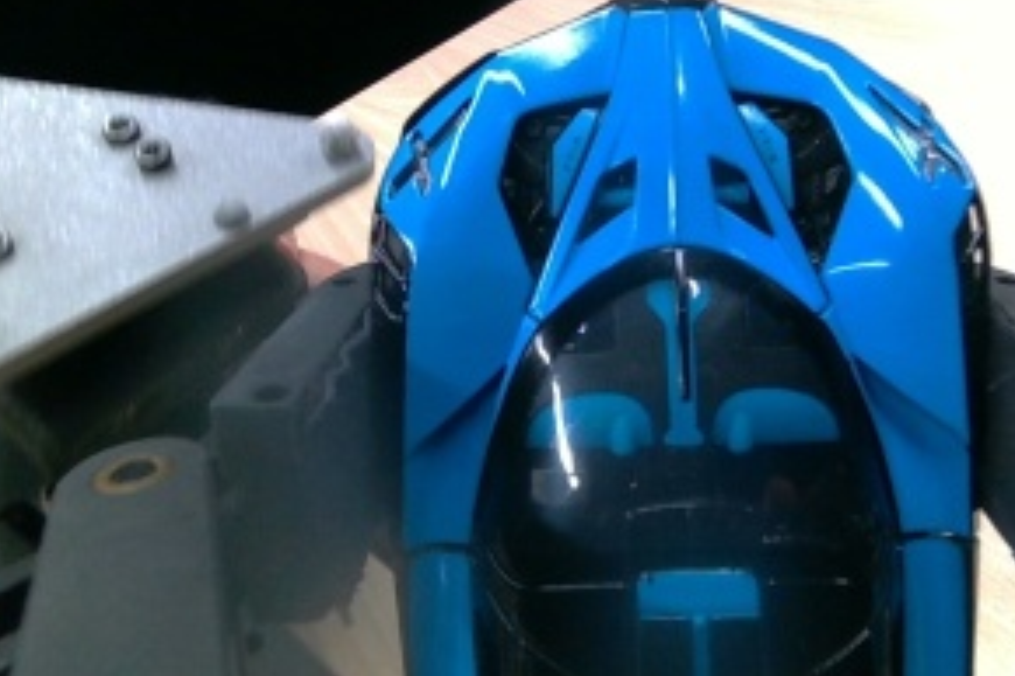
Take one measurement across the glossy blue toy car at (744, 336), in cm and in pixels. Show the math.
Real span ≈ 5.6 cm
Opposite edges: (397, 336), (971, 336)
Span in pixels = 971 − 397 = 574 px
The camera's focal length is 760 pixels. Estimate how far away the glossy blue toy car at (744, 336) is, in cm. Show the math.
Distance = focal length × real span / span in pixels = 760 × 5.6 / 574 = 7.4 cm
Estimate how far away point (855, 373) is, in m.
0.071
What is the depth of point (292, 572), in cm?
6.5
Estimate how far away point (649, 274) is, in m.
0.070
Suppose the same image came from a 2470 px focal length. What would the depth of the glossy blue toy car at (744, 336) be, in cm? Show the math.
Distance = focal length × real span / span in pixels = 2470 × 5.6 / 574 = 24.1 cm
